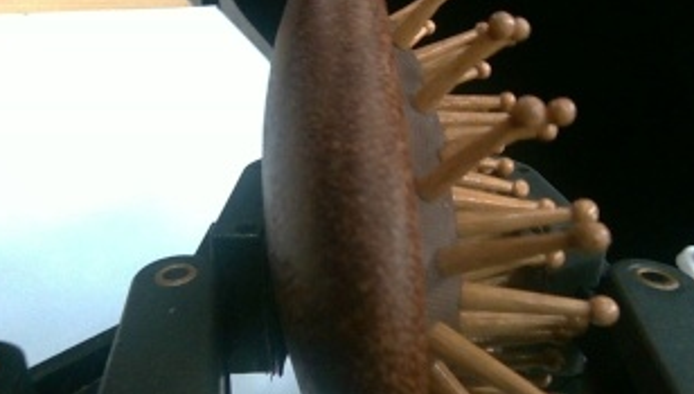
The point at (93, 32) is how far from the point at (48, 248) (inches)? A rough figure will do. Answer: Around 8 inches
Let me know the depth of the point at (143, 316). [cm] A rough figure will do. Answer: Around 7 centimeters
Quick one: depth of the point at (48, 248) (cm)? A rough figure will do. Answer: Around 26 centimeters
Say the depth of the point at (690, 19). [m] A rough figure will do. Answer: Around 0.82 meters
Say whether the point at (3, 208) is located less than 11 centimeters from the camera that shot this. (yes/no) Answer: No
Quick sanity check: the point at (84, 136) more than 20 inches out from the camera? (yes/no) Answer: No
